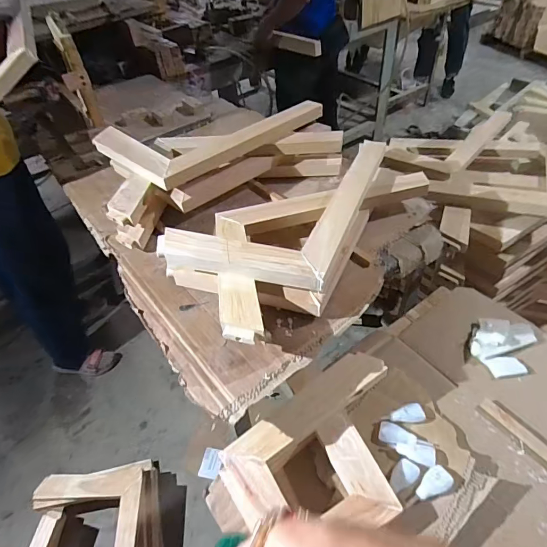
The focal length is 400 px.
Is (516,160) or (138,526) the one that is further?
(516,160)

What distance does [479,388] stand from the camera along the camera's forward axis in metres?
0.733

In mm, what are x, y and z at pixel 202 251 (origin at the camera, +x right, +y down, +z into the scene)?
(-119, -37, 670)

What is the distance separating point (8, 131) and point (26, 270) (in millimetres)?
407

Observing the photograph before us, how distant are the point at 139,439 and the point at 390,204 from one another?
108.5cm

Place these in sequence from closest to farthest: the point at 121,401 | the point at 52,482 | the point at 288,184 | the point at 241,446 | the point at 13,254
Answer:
the point at 241,446 < the point at 288,184 < the point at 52,482 < the point at 13,254 < the point at 121,401

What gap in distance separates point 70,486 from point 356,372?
89.7cm

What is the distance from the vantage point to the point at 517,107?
2191 millimetres

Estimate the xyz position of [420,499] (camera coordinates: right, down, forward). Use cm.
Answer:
(21.7, 33.5, 58.7)

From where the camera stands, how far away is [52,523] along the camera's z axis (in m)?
1.045

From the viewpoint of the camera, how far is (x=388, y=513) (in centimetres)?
54.9

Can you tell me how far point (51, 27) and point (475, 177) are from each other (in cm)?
110.3

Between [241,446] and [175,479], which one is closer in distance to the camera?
[241,446]

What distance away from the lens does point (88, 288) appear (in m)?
1.741

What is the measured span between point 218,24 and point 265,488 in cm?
202.1

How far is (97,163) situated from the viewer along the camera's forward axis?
108.2cm

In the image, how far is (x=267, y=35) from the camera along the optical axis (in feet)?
5.374

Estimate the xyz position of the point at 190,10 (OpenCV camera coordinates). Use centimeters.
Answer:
(-43.1, -135.9, 205.6)

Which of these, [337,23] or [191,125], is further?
[337,23]

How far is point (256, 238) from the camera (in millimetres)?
871

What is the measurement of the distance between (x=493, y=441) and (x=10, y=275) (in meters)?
1.333

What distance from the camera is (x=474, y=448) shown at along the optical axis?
666mm

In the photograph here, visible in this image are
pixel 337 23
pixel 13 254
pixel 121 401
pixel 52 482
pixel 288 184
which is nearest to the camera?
pixel 288 184
